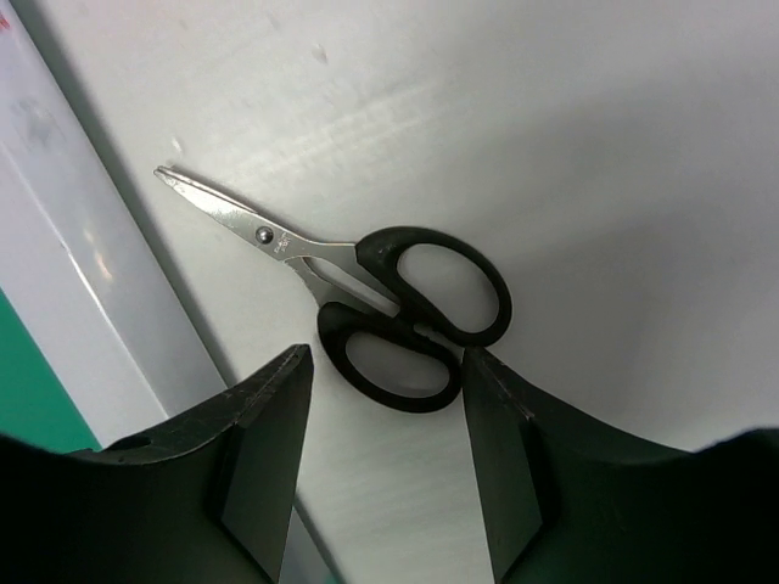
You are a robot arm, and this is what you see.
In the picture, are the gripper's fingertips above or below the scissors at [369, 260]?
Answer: The gripper's fingertips appear below the scissors at [369, 260] in the picture.
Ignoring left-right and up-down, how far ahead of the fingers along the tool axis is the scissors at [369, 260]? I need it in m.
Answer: 0.018 m ahead.
